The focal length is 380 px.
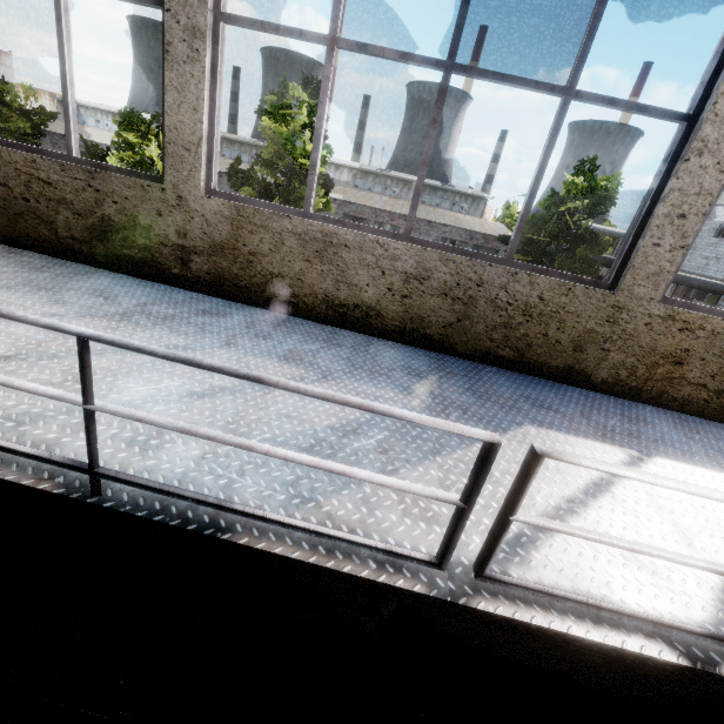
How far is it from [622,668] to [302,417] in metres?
5.97

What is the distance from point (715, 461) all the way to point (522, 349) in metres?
1.57

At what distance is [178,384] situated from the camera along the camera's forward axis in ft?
7.24

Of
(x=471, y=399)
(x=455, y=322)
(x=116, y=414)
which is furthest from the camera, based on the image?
(x=455, y=322)

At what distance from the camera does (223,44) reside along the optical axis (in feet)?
10.2

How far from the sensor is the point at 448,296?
342 cm

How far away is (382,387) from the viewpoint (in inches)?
108

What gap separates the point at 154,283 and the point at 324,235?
1.78 m

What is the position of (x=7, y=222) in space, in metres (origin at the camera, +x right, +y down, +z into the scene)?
(-3.49, -1.37, 3.67)

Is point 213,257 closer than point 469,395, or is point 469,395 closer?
point 469,395

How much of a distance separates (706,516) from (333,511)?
7.12 feet

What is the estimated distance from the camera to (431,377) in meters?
3.08

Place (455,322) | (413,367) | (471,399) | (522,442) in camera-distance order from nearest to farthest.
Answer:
(522,442) → (471,399) → (413,367) → (455,322)

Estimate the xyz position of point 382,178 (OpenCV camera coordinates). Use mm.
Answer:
(2366, -20950, 42498)

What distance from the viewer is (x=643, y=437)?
292 centimetres

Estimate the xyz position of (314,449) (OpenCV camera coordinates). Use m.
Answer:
(-0.24, 0.45, 1.95)

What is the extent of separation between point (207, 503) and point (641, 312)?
3658 millimetres

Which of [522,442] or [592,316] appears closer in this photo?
[522,442]

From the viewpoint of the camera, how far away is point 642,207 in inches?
121

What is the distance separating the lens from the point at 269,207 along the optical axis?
11.1ft

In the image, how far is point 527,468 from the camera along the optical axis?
1.14 metres

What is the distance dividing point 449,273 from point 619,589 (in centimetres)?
249

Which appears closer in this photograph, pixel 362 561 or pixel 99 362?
pixel 362 561
